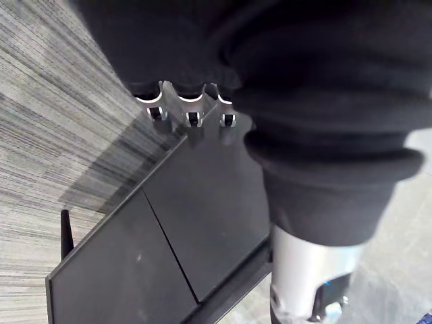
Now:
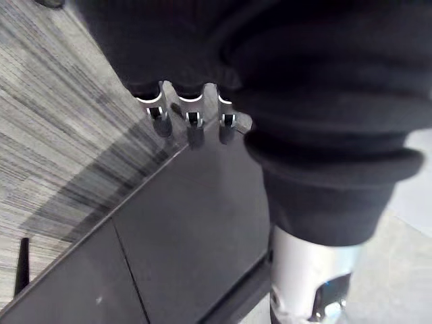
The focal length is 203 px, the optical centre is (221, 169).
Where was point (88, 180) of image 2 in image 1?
[115, 155]
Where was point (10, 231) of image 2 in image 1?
[51, 204]
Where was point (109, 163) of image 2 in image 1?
[133, 139]
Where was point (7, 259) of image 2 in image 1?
[51, 229]
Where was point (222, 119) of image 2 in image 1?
on the gripper
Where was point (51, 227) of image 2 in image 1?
[86, 200]
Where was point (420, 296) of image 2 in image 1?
out of view
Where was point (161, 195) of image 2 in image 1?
[186, 164]
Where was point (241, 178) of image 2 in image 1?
hidden
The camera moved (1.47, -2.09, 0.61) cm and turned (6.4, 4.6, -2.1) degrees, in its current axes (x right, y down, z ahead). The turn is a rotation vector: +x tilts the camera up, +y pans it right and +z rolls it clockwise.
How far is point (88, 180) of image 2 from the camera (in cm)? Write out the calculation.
Match in image 1: (115, 155)
Lens distortion: small
Corrected for the turn = (115, 155) rotated by (-6.4, -4.6, 2.1) degrees = (94, 173)
Shift in y = 173 − 180 = -7 px, too small to triangulate
Depth ≈ 68.5 cm
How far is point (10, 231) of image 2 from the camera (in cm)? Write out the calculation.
Match in image 1: (51, 204)
Lens distortion: small
Corrected for the turn = (51, 204) rotated by (-6.4, -4.6, 2.1) degrees = (14, 224)
Shift in y = 224 − 231 = -7 px, too small to triangulate
Depth ≈ 63.3 cm
